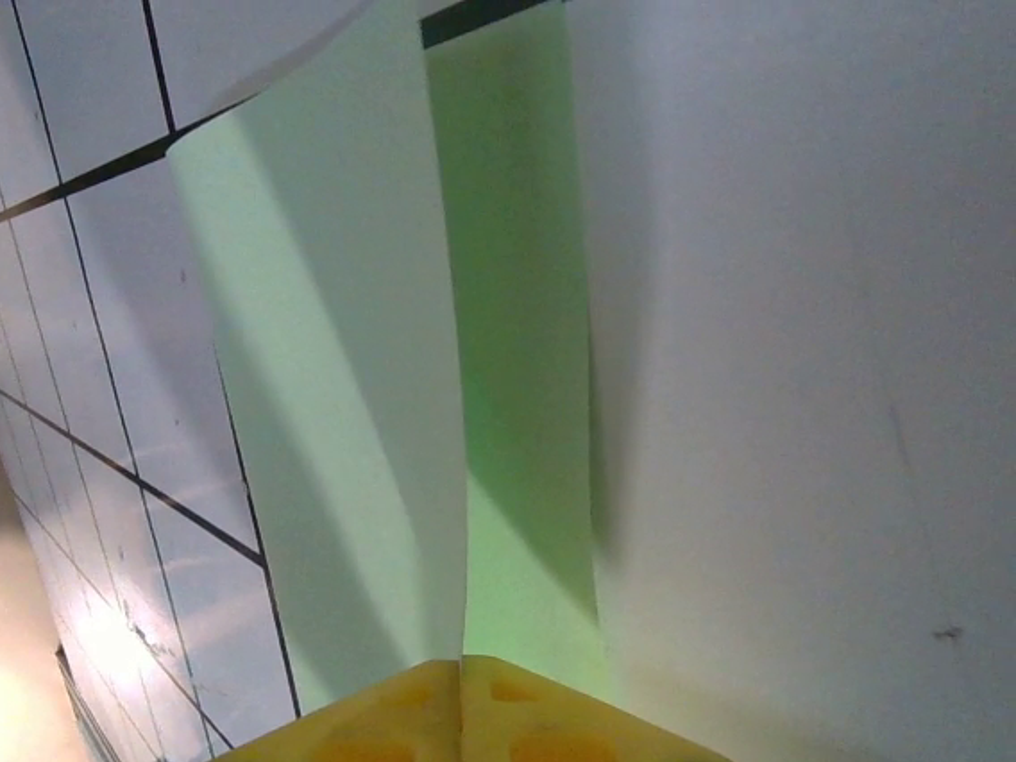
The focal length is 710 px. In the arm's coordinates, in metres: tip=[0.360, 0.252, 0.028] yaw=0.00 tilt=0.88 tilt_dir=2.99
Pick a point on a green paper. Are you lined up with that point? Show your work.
Green paper: pixel (501, 79)
Where the gripper would land if lowered straight down: (537, 650)
Gap right in the image ≈ -0.004 m
Gap up in the image ≈ 0.075 m
Image right, in the arm's axes = (cos(yaw), sin(yaw)) = (cos(0.00), sin(0.00)) = (1.000, 0.000)
Image up, in the arm's axes = (-sin(yaw), cos(yaw)) = (0.000, 1.000)
Move = gap right * image right + gap up * image up = -0.004 * (1.000, 0.000) + 0.075 * (0.000, 1.000) = (-0.004, 0.075) m
Target = tip + move = (0.360, 0.252) + (-0.004, 0.075) = (0.356, 0.327) m
Distance to move = sqrt((-0.004)^2 + 0.075^2) = 0.075 m
Lined up (within 0.02 m)? 0.075 >= 0.02, so no
